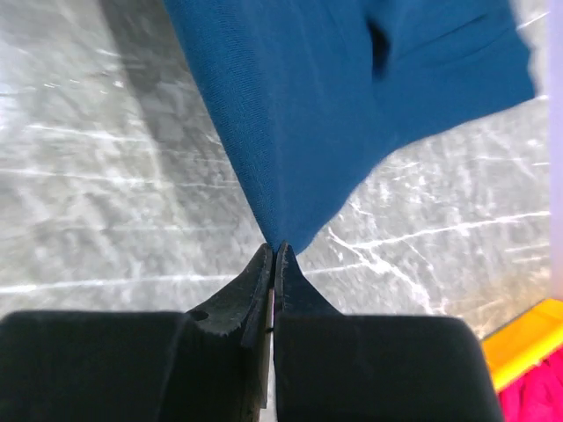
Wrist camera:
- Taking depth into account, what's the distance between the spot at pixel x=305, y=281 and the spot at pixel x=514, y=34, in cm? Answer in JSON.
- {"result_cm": 40.0}
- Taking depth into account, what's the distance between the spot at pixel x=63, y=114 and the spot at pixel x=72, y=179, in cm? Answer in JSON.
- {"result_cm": 4.2}
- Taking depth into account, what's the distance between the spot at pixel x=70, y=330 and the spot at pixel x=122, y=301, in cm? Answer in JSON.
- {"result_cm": 25.3}
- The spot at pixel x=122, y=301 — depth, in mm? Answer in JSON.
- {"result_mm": 257}
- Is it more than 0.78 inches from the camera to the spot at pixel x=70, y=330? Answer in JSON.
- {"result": true}
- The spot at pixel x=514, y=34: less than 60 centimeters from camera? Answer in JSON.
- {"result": true}
